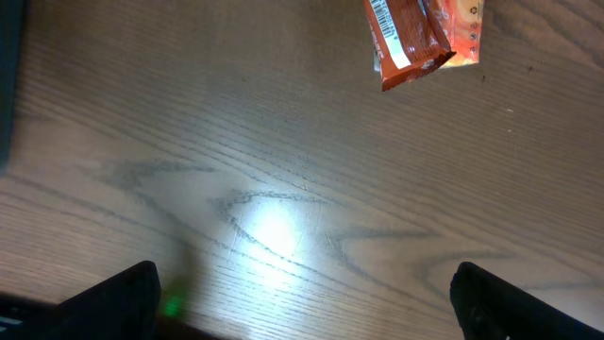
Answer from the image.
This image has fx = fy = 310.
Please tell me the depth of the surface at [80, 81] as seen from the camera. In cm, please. 25.2
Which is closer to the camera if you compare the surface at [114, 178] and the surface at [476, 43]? surface at [476, 43]
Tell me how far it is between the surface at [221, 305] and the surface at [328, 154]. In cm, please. 19.9
